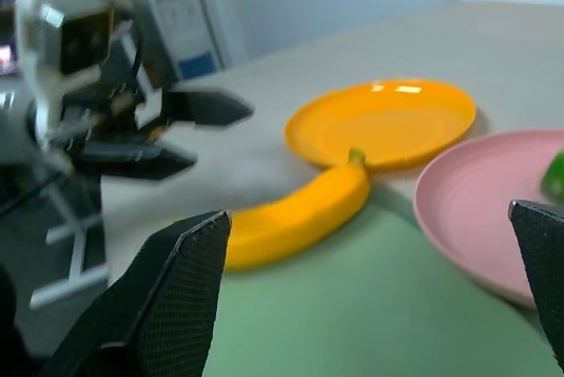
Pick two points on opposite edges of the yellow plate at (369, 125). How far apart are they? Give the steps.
Physical span: about 19.3 cm
Edge pixels: (285, 133), (475, 117)
Span in pixels = sqrt((475 - 285)^2 + (133 - 117)^2) = 191 px
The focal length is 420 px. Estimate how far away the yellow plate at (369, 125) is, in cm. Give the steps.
Distance = focal length * physical span / span in pixels = 420 * 19.3 / 191 = 42.4 cm
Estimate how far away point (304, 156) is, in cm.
39.7
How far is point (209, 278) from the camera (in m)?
0.086
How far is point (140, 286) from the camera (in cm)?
6.5
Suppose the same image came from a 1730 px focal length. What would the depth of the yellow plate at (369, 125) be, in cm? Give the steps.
Distance = focal length * physical span / span in pixels = 1730 * 19.3 / 191 = 174.8 cm
